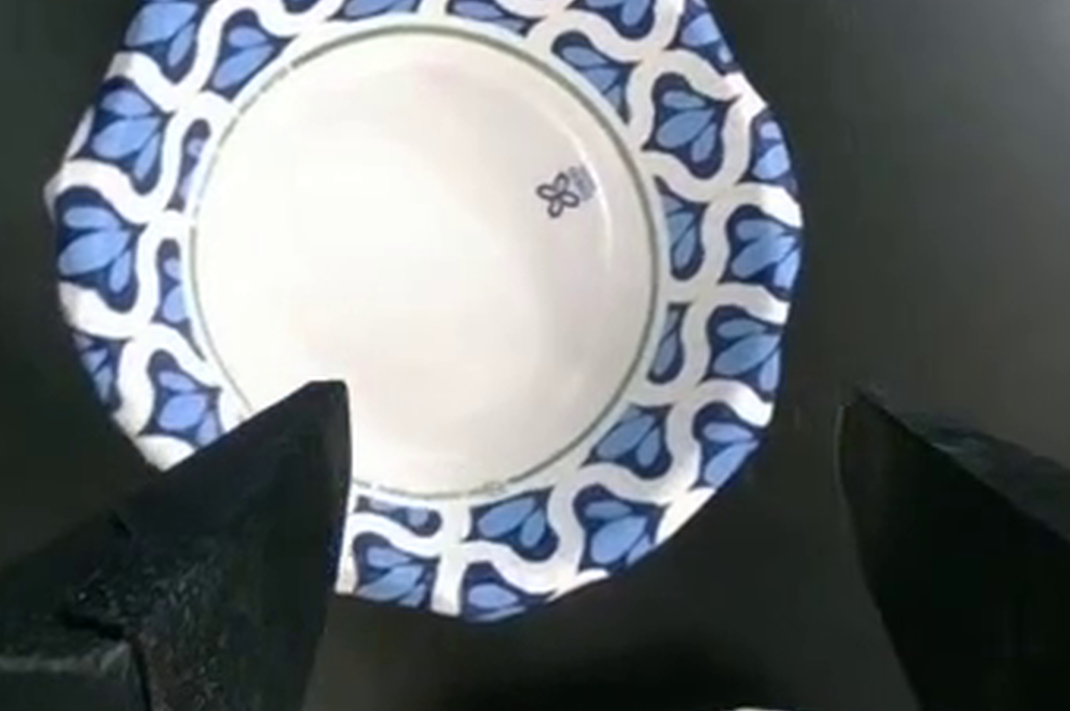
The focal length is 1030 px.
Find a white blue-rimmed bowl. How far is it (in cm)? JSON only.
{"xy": [420, 190], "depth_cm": 29.0}
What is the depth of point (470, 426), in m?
0.285
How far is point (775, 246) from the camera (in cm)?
27.2
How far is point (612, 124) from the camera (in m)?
0.300
